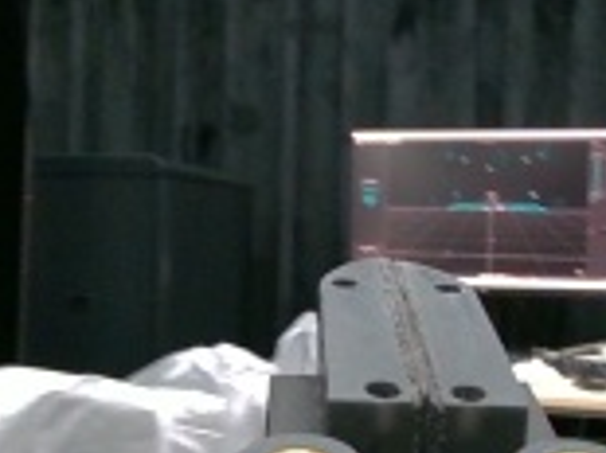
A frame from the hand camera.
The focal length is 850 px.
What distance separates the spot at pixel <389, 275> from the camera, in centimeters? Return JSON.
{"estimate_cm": 12.4}
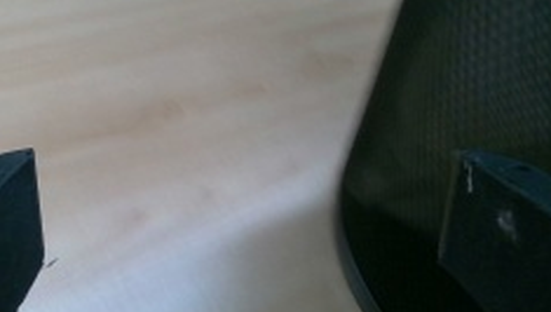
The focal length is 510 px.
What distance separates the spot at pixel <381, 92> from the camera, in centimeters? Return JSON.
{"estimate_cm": 21.0}
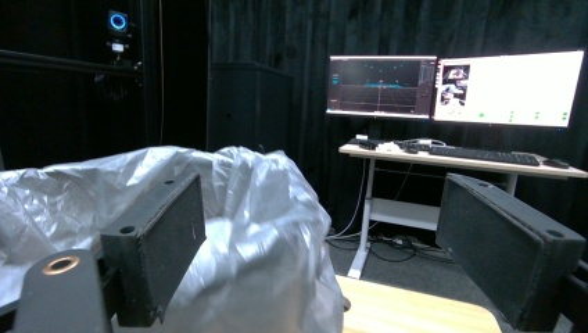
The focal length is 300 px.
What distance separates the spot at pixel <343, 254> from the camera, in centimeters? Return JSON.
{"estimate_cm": 192.8}
